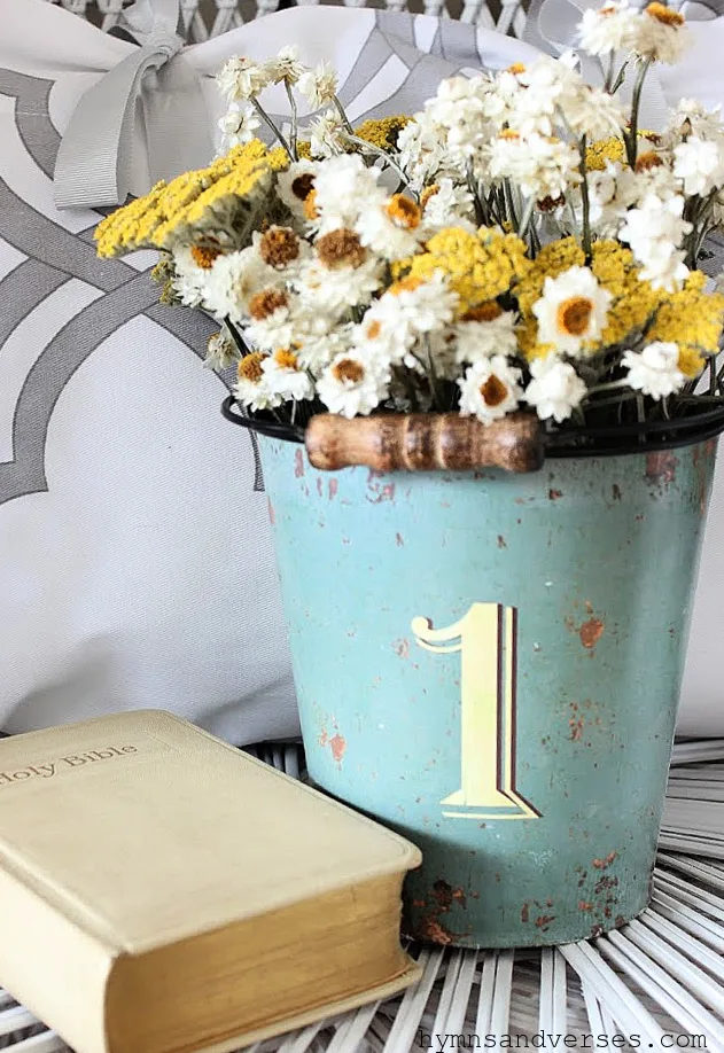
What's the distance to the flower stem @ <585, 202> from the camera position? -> 64.2 cm
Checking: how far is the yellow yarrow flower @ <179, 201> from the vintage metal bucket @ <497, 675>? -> 20.5 cm
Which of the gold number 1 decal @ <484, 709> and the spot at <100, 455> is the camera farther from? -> the spot at <100, 455>
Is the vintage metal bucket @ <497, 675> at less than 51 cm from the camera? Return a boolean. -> false
